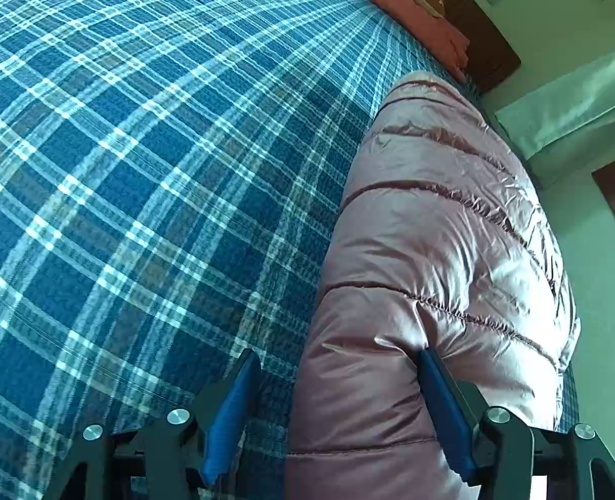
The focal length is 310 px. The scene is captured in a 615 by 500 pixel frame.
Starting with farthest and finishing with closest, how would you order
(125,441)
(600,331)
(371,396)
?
(600,331) → (371,396) → (125,441)

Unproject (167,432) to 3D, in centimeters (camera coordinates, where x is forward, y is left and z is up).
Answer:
(6.3, 3.7, -4.4)

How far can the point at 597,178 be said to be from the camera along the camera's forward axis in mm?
687

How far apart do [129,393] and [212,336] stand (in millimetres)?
44

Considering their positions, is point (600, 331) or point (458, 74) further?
point (458, 74)

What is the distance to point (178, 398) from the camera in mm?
104

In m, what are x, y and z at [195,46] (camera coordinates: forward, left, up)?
(0.189, 0.087, 0.154)

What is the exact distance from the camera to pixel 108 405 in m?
0.086

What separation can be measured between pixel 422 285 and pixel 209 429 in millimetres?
97

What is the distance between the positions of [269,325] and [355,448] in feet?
0.234

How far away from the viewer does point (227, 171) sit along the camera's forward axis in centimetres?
16.5

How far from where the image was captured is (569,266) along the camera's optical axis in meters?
0.748

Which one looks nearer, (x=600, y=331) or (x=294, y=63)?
(x=294, y=63)

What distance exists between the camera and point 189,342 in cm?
11.7

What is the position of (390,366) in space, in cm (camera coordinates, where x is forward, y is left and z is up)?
(10.7, -3.0, -4.3)

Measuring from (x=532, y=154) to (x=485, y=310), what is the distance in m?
0.911

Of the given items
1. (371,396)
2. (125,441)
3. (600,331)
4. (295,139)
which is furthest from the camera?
(600,331)

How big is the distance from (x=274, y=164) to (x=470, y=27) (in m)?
1.651

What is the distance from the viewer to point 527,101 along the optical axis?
691mm

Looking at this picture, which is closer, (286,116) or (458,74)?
(286,116)

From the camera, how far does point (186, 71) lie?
0.174 metres

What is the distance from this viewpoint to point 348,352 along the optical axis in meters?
0.112

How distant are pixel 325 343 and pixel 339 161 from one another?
163 millimetres
